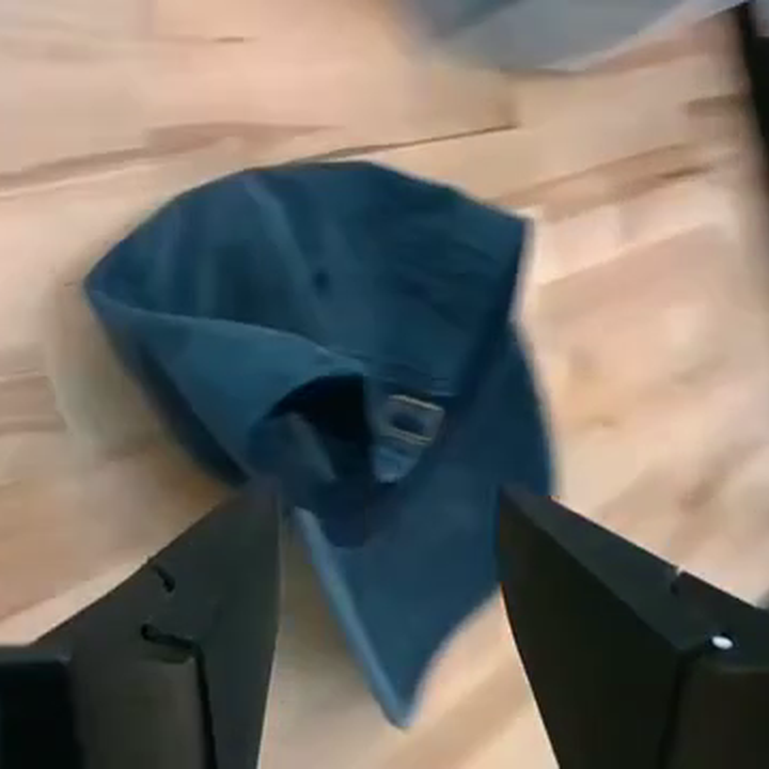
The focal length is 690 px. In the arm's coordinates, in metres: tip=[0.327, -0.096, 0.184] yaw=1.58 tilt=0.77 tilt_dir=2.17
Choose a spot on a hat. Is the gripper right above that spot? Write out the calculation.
Hat: pixel (340, 364)
Spot straight below the gripper: (54, 464)
Gap right in the image ≈ 0.062 m
Gap up in the image ≈ 0.033 m
Image right, in the arm's axes = (cos(yaw), sin(yaw)) = (cos(1.58), sin(1.58)) = (-0.009, 1.000)
Image up, in the arm's axes = (-sin(yaw), cos(yaw)) = (-1.000, -0.009)
Move = gap right * image right + gap up * image up = 0.062 * (-0.009, 1.000) + 0.033 * (-1.000, -0.009) = (-0.034, 0.062) m
Target = tip + move = (0.327, -0.096) + (-0.034, 0.062) = (0.293, -0.034) m
Length of the move = sqrt((-0.034)^2 + 0.062^2) = 0.071 m
Lined up (within 0.02 m)? 0.071 >= 0.02, so no
